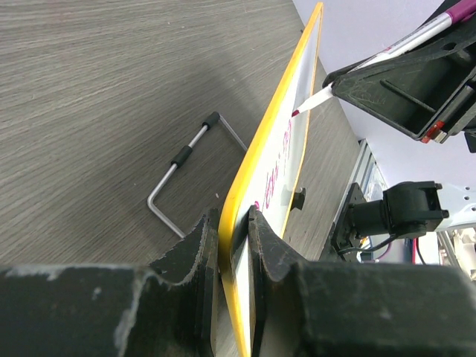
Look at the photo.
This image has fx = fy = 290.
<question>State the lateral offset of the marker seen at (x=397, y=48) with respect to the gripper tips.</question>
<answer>12.0 cm to the right</answer>
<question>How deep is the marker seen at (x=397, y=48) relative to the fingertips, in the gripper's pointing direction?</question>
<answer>around 12.6 cm</answer>
